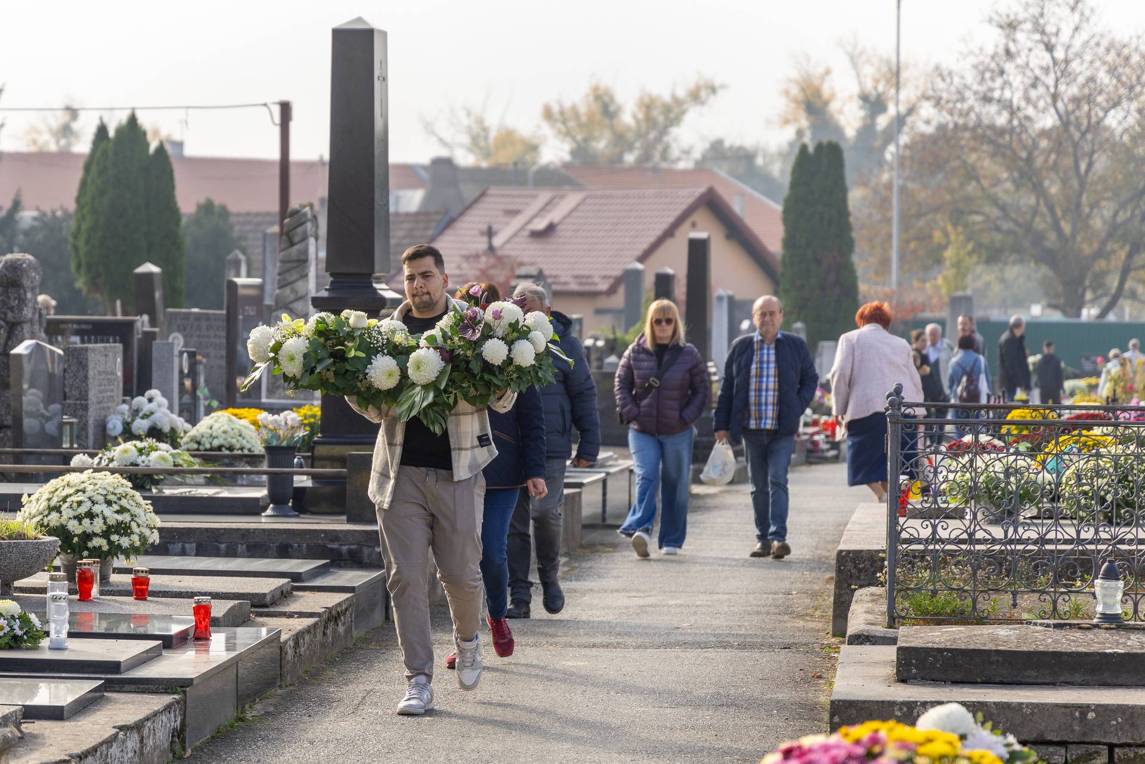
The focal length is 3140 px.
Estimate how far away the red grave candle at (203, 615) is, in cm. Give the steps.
Edge pixels: (202, 596), (201, 639)
Real size ≈ 17.2 cm
Size in the image = √((202 - 201)² + (639 - 596)²) = 43 px
Depth = focal length · real size / size in the image = 3140 · 17.2 / 43 = 1256.0 cm
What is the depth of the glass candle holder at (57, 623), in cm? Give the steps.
Edge pixels: (57, 591), (57, 649)
Real size ≈ 21.6 cm
Size in the image = 649 - 591 = 58 px
Depth = focal length · real size / size in the image = 3140 · 21.6 / 58 = 1169.4 cm
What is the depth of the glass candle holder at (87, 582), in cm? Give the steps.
Edge pixels: (87, 559), (87, 601)
Real size ≈ 18.6 cm
Size in the image = 601 - 559 = 42 px
Depth = focal length · real size / size in the image = 3140 · 18.6 / 42 = 1390.6 cm
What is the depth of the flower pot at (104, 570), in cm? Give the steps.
Edge pixels: (60, 566), (112, 571)
Real size ≈ 24.7 cm
Size in the image = √((112 - 60)² + (571 - 566)²) = 52 px
Depth = focal length · real size / size in the image = 3140 · 24.7 / 52 = 1491.5 cm
